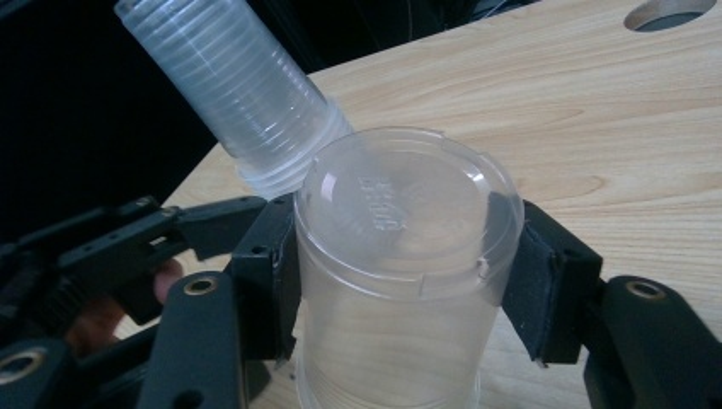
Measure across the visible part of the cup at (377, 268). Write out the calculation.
Physical span ≈ 4.6 cm
Edges: (300, 268), (508, 268)
Span in pixels = 508 − 300 = 208 px
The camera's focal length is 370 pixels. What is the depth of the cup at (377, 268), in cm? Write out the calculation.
Distance = focal length × physical span / span in pixels = 370 × 4.6 / 208 = 8.2 cm
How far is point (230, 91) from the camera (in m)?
0.168
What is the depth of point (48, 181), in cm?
87.0
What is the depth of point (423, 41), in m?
0.443
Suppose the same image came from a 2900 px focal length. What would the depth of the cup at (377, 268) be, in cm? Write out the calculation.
Distance = focal length × physical span / span in pixels = 2900 × 4.6 / 208 = 64.1 cm
